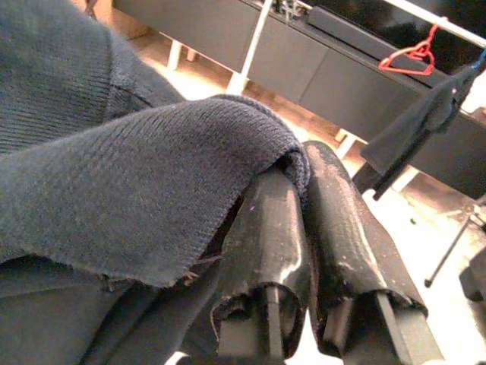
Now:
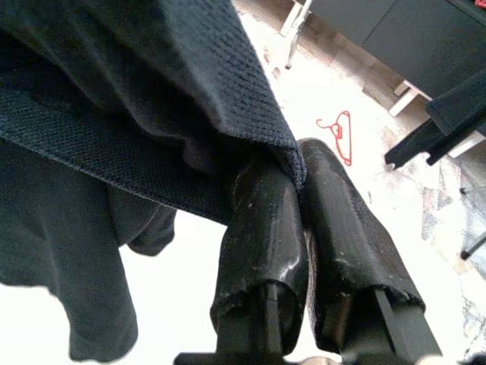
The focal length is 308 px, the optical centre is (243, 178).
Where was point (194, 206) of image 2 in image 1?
moved
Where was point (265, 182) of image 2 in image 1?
on the gripper
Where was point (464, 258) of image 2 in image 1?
[427, 286]
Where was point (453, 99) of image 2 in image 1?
[384, 144]
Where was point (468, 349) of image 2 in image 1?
out of view
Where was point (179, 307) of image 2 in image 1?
out of view
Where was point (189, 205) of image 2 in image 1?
moved
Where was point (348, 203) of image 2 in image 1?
on the gripper
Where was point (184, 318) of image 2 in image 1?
out of view
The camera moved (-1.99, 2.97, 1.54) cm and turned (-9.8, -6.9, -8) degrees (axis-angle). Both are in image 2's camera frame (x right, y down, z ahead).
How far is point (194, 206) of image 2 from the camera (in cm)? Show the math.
Match in image 1: it moved, so can't triangulate
Depth ≈ 9.2 cm
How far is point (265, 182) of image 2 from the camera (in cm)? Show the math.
Match in image 1: it moves with the camera, so can't triangulate
Depth ≈ 6.4 cm
